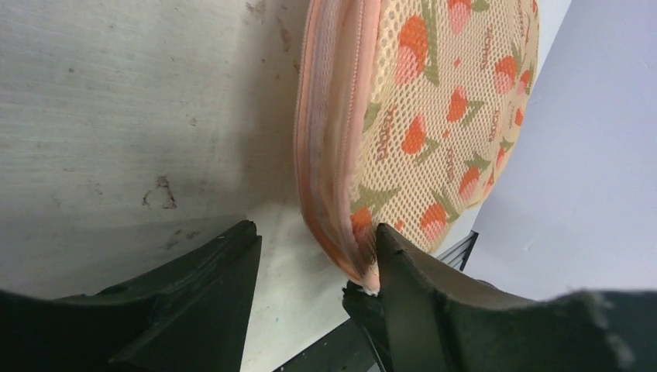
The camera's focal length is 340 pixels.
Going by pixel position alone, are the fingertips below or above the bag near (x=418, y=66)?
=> In the picture, the fingertips are below the bag near (x=418, y=66).
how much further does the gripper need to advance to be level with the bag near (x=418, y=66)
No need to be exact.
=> The bag near (x=418, y=66): 4 cm.
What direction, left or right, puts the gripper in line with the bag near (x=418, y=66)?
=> Looks like right.
